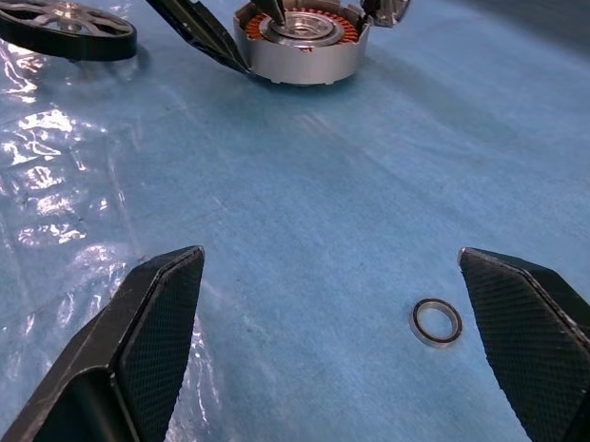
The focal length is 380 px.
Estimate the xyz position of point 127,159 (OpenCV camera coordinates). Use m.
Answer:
(-0.088, -0.033, 0.197)

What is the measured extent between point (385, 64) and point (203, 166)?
0.180 m

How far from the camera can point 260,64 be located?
243 mm

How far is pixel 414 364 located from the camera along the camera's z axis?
0.137 meters

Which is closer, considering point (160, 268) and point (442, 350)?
point (160, 268)

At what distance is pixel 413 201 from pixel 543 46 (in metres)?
0.268

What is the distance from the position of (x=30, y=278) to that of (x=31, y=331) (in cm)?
2.4

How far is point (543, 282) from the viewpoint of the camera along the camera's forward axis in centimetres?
7.5

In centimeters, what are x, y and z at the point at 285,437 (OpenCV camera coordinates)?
(-0.3, 6.8, 11.7)

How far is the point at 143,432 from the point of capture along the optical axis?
6.3cm

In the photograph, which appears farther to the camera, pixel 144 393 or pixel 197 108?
pixel 197 108

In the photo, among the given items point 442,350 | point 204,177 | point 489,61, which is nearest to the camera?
point 442,350

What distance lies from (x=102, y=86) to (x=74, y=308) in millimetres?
164

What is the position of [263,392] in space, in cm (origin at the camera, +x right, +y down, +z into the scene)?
(-1.1, 5.8, 12.6)

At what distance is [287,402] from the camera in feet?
0.408

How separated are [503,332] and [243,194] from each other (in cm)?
13.1

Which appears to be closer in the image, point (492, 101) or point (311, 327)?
point (311, 327)

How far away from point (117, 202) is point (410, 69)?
0.235 metres

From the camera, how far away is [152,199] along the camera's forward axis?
0.180 m

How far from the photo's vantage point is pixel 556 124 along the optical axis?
0.256 metres

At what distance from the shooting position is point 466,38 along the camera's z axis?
342 mm

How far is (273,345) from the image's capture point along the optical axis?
137mm

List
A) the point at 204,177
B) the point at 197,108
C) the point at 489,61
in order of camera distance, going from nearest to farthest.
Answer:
1. the point at 204,177
2. the point at 197,108
3. the point at 489,61
